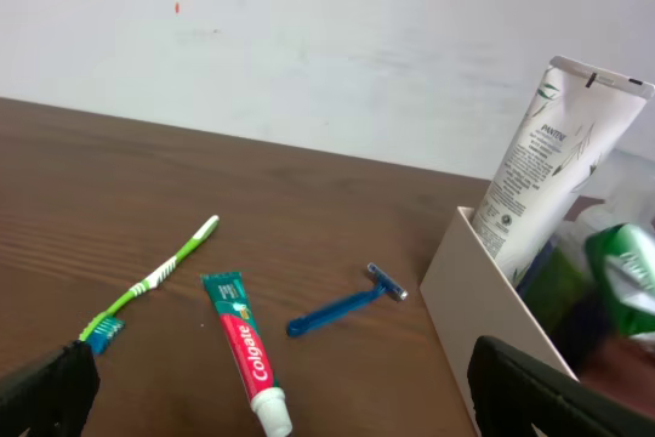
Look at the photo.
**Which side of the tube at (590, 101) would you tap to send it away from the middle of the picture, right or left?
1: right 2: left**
2

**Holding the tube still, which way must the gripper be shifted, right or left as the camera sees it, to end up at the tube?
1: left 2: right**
2

